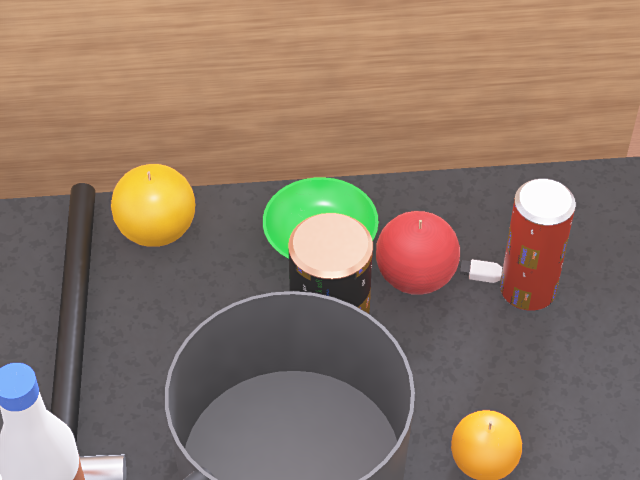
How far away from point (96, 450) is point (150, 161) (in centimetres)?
66.1

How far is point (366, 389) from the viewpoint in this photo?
122.1cm

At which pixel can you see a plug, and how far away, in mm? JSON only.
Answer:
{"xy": [481, 270], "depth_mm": 1308}

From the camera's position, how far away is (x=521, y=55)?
1.71 m

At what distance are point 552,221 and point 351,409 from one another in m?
0.24

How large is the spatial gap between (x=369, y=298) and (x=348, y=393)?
0.292ft

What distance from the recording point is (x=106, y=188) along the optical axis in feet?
5.99

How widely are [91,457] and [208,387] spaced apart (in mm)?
117

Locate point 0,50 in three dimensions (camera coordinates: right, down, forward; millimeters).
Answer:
(-377, -224, 1623)

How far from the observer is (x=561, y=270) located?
1.32m

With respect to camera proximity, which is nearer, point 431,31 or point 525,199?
point 525,199

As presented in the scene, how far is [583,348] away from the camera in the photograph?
1266mm

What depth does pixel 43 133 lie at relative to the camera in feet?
5.70

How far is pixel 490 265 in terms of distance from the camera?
1312 mm

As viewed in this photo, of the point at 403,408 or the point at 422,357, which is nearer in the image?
the point at 403,408

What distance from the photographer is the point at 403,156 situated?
1830 mm

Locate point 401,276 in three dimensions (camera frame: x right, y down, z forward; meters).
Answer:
(0.075, 0.034, 1.263)

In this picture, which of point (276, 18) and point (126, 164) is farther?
point (126, 164)
